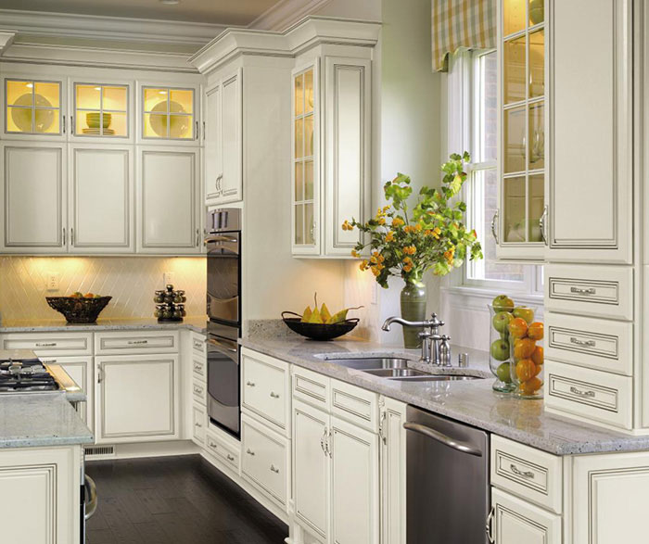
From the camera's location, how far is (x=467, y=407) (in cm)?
283

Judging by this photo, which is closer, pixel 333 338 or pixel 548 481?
pixel 548 481

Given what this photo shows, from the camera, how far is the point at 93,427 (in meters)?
5.98

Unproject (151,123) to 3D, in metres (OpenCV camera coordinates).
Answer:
(-1.18, -1.01, 6.36)

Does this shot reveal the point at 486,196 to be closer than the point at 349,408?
No

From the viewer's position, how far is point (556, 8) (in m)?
2.68

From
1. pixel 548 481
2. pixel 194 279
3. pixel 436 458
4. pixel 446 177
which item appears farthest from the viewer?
pixel 194 279

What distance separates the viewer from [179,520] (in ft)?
15.4

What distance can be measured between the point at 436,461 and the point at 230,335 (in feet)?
8.64

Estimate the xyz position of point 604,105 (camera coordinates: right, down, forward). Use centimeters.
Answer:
(74, -44, 247)

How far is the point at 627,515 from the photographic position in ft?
7.78

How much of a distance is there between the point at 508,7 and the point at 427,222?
144 centimetres

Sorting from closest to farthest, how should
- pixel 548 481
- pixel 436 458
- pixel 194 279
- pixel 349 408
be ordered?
pixel 548 481
pixel 436 458
pixel 349 408
pixel 194 279

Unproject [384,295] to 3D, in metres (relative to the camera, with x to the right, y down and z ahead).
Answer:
(0.31, 0.12, 4.82)

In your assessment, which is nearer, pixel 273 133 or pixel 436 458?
pixel 436 458

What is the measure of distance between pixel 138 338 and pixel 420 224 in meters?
2.50

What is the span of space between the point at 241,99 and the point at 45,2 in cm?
174

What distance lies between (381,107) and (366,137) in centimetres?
18

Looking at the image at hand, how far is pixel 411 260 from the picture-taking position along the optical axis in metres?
4.33

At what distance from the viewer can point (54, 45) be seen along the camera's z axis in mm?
6066

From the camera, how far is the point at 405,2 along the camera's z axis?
476 cm

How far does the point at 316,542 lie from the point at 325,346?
97cm

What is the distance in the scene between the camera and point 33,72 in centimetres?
610
